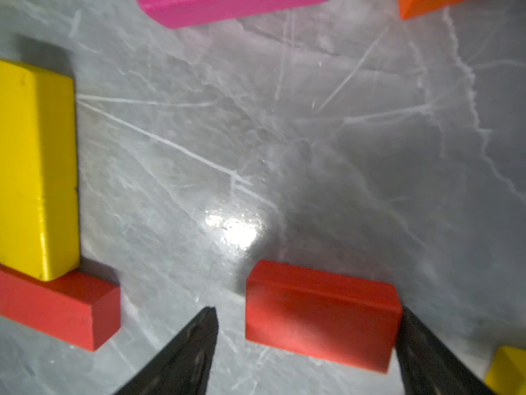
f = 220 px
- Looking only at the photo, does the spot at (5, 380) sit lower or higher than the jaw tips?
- lower
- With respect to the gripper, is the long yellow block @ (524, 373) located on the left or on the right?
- right
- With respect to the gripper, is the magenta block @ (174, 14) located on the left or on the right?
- left
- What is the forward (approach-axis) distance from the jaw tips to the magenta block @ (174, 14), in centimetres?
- about 2.9 cm
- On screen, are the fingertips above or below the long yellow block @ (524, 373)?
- above
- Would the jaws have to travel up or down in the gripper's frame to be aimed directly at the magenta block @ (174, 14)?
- up
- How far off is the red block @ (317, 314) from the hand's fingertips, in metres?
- about 0.014 m
